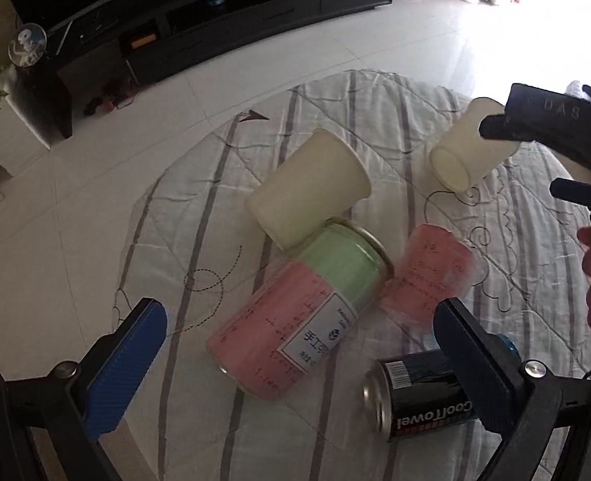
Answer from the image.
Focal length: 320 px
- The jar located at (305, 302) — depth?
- I'd say 20.3 cm.
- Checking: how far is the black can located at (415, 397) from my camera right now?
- I'd say 18.1 cm.
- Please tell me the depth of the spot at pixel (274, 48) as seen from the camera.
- It's 142.3 cm away.
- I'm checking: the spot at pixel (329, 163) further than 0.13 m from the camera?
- yes
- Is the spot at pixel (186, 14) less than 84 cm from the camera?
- no
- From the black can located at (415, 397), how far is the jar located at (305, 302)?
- It's about 9.6 cm.
